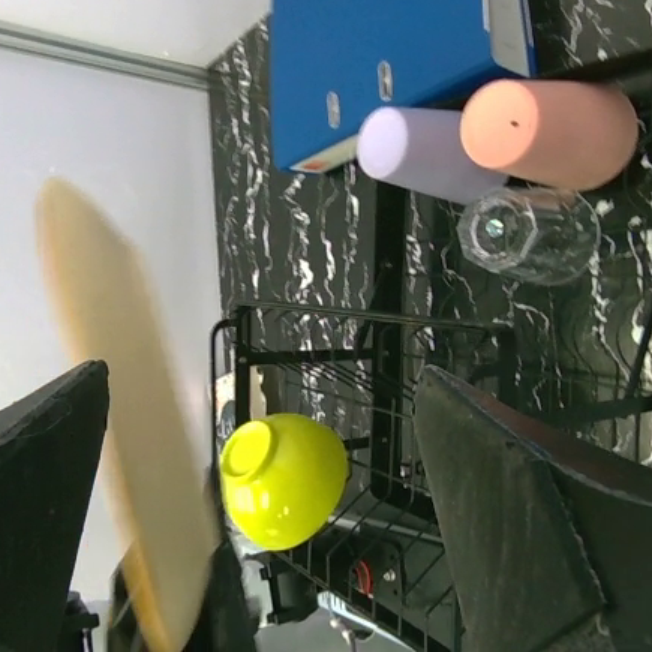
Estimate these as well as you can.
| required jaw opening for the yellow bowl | 9.7 centimeters |
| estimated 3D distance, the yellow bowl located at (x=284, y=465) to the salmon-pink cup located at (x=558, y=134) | 30.6 centimeters |
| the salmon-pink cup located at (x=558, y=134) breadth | 7.4 centimeters |
